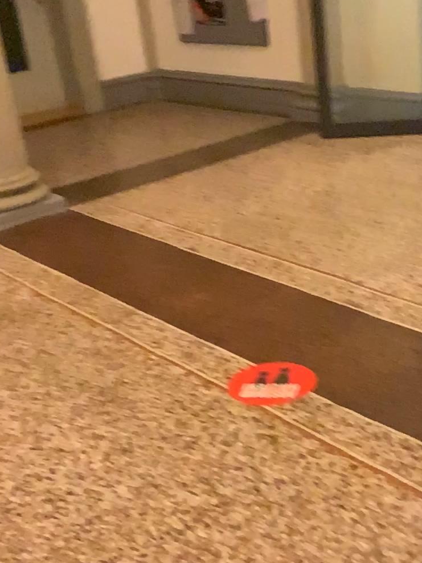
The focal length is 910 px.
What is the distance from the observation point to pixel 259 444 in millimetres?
2662

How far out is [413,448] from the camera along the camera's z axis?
2.52m

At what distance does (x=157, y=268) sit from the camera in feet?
13.7

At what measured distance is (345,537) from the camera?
2.20 m

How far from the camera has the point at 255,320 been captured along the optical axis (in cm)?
349

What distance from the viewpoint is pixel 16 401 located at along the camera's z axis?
3.13 m

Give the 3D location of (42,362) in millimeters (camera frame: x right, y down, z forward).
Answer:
(-626, 303, 3397)

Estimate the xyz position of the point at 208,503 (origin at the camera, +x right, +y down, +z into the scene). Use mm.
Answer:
(-6, 596, 2416)

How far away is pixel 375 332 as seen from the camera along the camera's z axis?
3.23 metres

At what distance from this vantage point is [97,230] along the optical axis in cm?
487

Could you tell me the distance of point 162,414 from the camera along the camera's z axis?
2915mm
